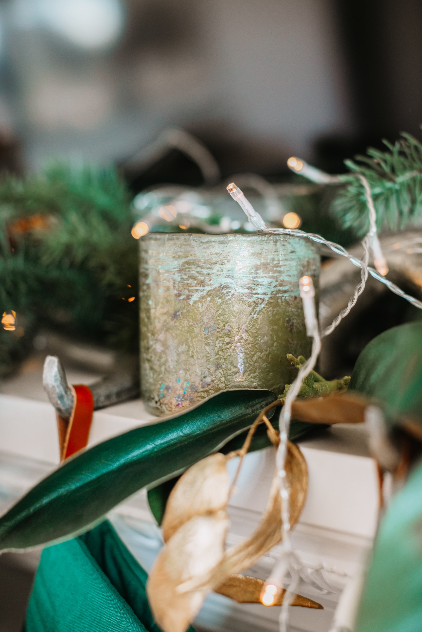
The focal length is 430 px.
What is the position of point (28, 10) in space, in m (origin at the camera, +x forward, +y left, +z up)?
(0.64, 0.27, 0.45)

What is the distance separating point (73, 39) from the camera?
63cm

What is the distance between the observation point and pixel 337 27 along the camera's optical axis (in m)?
0.47

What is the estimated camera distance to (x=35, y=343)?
0.55m

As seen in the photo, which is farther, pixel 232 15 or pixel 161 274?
pixel 232 15

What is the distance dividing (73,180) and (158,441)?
44cm

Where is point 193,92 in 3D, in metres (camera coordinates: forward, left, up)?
(0.58, 0.02, 0.30)

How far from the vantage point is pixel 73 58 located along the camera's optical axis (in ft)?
2.09

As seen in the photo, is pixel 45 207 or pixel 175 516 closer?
pixel 175 516

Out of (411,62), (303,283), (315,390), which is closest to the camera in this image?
(303,283)

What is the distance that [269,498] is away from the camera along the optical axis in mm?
201

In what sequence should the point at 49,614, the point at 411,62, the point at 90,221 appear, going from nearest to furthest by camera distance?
the point at 49,614, the point at 411,62, the point at 90,221

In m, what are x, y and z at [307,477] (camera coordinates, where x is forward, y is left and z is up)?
(0.22, -0.05, -0.08)

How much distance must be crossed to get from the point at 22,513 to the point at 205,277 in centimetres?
16

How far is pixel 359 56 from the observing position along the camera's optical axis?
0.46 m

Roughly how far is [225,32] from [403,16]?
212 millimetres

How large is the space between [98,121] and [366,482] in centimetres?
62

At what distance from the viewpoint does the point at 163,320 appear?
11.1 inches

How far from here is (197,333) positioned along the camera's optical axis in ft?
0.89

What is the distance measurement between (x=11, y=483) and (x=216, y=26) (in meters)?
0.58

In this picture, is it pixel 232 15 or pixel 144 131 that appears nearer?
pixel 232 15

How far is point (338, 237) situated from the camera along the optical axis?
0.49 metres

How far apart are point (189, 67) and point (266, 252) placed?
1.41 feet
